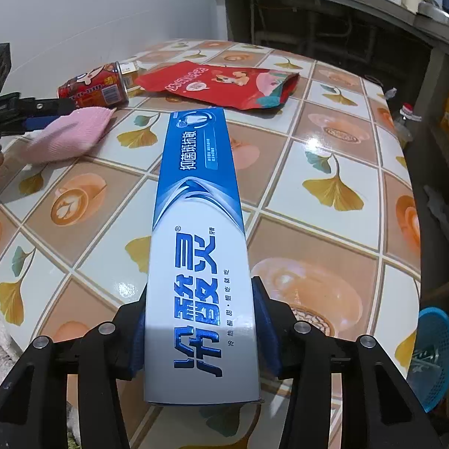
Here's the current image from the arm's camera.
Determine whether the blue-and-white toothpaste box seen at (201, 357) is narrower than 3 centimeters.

No

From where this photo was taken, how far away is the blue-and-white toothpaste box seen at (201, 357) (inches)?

I'd estimate 3.2 inches.

